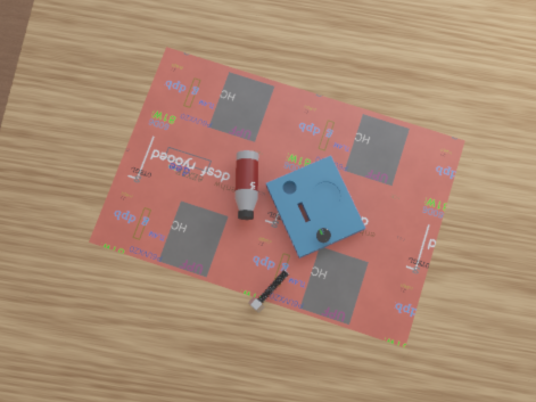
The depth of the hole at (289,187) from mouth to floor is 0.7 inches.
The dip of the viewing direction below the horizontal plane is 76°.
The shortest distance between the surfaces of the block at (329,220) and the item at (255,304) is 1.4 inches.
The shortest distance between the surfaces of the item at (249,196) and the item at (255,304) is 4.3 inches.
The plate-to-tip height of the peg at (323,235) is 0.3 inches.
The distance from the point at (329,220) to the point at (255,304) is 8.2 inches.
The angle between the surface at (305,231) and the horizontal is 0°.
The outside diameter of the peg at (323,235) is 1.1 inches.
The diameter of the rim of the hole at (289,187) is 1.0 inches.
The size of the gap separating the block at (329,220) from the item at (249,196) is 0.6 inches.
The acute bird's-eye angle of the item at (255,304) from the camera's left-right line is 47°.
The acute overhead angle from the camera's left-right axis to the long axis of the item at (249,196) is 89°.
